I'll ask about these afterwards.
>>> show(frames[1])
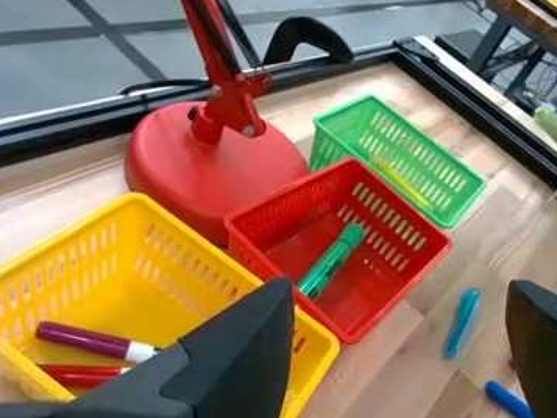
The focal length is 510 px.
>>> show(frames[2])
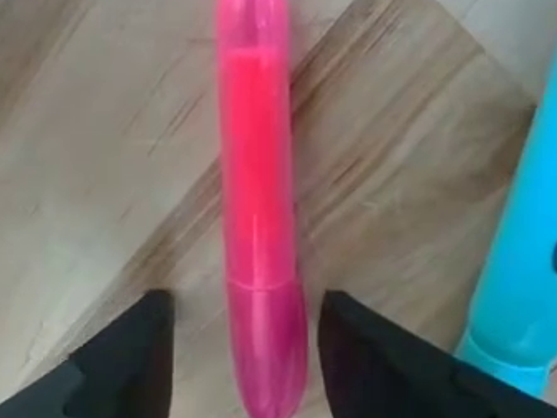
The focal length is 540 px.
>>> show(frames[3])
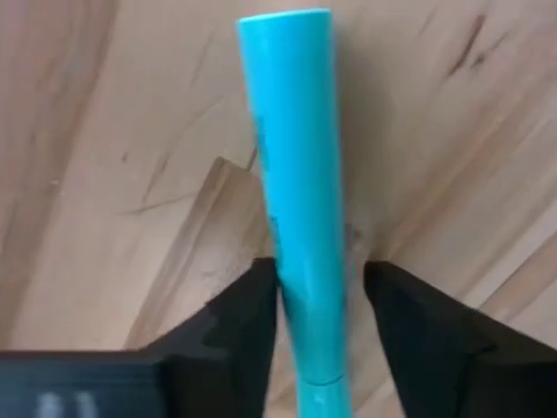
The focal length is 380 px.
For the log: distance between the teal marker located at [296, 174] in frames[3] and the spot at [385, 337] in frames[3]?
around 0.052 metres

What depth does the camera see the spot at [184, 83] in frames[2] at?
around 0.084 metres

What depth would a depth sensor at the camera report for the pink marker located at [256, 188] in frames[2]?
around 0.085 metres

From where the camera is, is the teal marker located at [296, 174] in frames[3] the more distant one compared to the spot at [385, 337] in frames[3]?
no

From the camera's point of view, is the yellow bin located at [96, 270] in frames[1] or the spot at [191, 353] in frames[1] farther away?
the yellow bin located at [96, 270] in frames[1]

